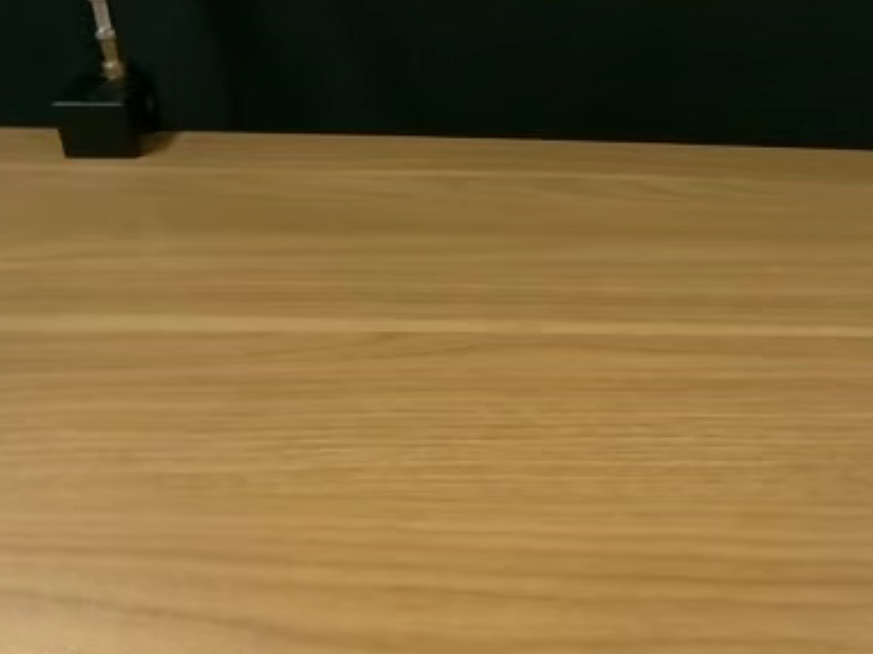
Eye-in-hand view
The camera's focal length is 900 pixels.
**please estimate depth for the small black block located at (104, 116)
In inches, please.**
Roughly 21.2 inches.

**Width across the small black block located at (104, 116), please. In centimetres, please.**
Roughly 6.3 centimetres.

